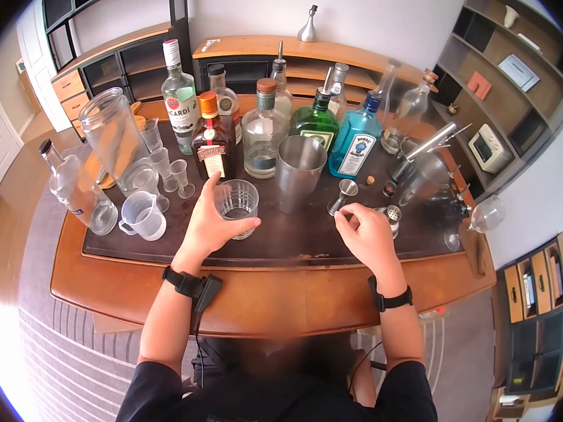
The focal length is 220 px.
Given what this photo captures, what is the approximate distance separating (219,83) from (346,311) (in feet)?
1.779

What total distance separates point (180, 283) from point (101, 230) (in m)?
0.307

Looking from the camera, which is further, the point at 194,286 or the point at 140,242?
the point at 140,242

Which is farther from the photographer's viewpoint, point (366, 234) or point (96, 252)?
point (96, 252)

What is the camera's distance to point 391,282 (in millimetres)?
295

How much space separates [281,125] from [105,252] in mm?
489

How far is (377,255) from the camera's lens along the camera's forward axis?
1.001 ft

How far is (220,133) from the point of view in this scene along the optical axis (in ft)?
1.274

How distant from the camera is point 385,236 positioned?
305mm

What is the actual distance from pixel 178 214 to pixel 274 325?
31.0 centimetres

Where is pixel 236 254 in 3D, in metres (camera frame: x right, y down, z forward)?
(-0.098, 0.093, 0.456)

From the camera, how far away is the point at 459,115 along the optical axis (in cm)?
143.0

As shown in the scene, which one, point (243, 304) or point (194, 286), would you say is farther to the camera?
point (243, 304)

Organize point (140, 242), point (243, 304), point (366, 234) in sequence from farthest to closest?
point (140, 242) > point (243, 304) > point (366, 234)

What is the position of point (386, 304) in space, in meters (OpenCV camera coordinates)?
(0.171, 0.152, 0.301)

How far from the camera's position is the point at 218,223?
0.329 m

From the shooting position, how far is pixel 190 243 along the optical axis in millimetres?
316

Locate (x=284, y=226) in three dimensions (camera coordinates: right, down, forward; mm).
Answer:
(6, 34, 480)

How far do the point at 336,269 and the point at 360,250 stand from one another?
0.102 metres

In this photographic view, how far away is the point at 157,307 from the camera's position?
281 millimetres

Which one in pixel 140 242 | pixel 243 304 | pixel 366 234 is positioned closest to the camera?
pixel 366 234

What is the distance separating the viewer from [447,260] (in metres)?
0.460

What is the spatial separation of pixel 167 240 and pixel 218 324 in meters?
0.206
